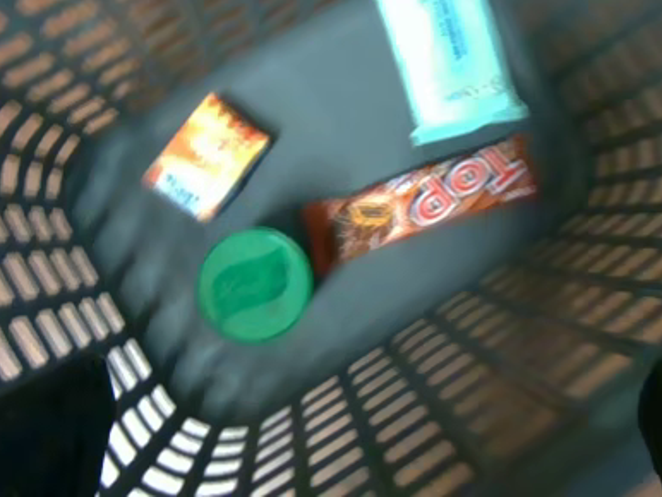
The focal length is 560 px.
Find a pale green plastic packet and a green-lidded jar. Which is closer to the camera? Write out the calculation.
Pale green plastic packet: pixel (431, 0), depth: about 41.4 cm
Green-lidded jar: pixel (256, 268), depth: about 32.0 cm
Depths: 32.0 < 41.4
Answer: green-lidded jar
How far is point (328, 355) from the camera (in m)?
0.398
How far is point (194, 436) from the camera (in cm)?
34.9
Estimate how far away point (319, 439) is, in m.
0.295
